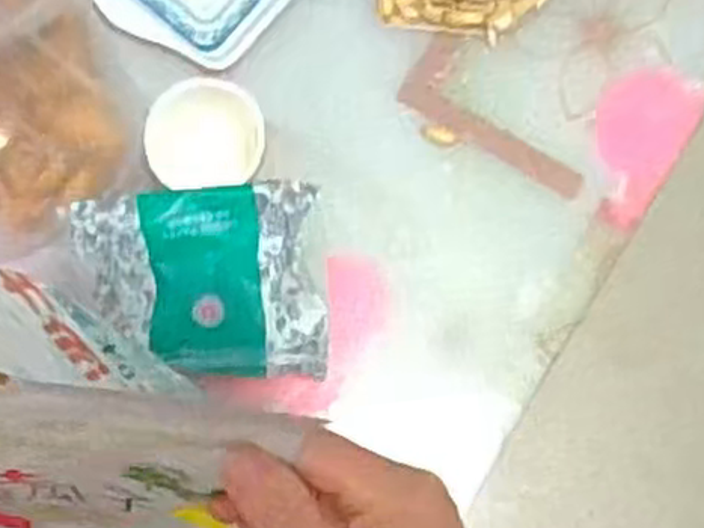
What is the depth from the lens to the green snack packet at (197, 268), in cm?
55.6
